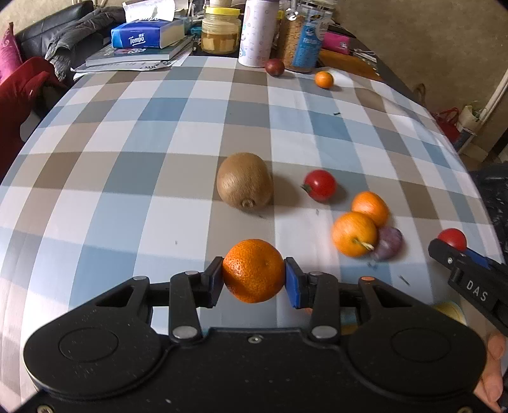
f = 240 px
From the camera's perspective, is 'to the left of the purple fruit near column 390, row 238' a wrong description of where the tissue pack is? No.
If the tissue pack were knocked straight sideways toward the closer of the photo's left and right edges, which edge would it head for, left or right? Left.
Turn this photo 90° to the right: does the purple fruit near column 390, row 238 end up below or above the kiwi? Below.
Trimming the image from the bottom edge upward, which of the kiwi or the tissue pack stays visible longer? The tissue pack.
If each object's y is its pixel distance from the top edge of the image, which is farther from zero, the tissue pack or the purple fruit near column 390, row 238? The purple fruit.
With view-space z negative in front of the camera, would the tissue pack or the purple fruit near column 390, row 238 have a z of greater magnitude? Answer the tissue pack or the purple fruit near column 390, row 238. The tissue pack.
